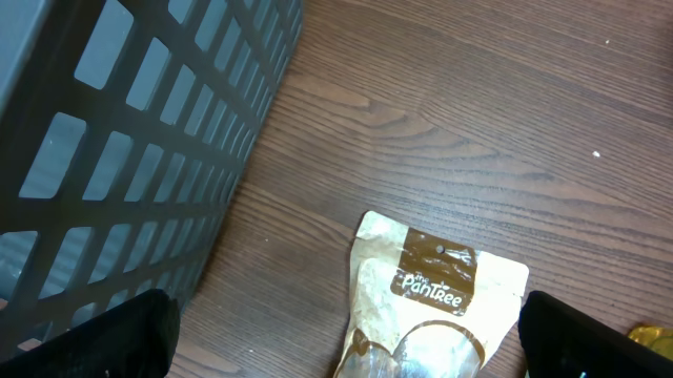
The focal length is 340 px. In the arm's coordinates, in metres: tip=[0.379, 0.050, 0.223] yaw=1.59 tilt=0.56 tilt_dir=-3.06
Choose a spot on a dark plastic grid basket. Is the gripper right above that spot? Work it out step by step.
Dark plastic grid basket: at (139, 85)
Spot straight below the gripper: (344, 249)
Offset right in the picture ~ -0.076 m
Offset up in the picture ~ 0.075 m
Picture right, in the arm's axes = (cos(yaw), sin(yaw)) = (cos(1.59), sin(1.59)) = (-0.019, 1.000)
Picture up, in the arm's axes = (-sin(yaw), cos(yaw)) = (-1.000, -0.019)
Move = offset right * picture right + offset up * picture up = -0.076 * (-0.019, 1.000) + 0.075 * (-1.000, -0.019) = (-0.074, -0.077) m
Goal = tip + move = (0.379, 0.050) + (-0.074, -0.077) = (0.305, -0.027) m
Distance to move = sqrt((-0.074)**2 + (-0.077)**2) = 0.107 m
Lined up (within 0.02 m)? 0.107 >= 0.02, so no
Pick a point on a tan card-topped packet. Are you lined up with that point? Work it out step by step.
Tan card-topped packet: at (437, 290)
Spot straight below the gripper: (344, 249)
Offset right in the picture ~ 0.083 m
Offset up in the picture ~ -0.033 m
Picture right, in the arm's axes = (cos(yaw), sin(yaw)) = (cos(1.59), sin(1.59)) = (-0.019, 1.000)
Picture up, in the arm's axes = (-sin(yaw), cos(yaw)) = (-1.000, -0.019)
Move = offset right * picture right + offset up * picture up = 0.083 * (-0.019, 1.000) + (-0.033) * (-1.000, -0.019) = (0.031, 0.084) m
Goal = tip + move = (0.379, 0.050) + (0.031, 0.084) = (0.410, 0.134) m
Distance to move = sqrt(0.031**2 + 0.084**2) = 0.090 m
Lined up (within 0.02 m)? 0.090 >= 0.02, so no
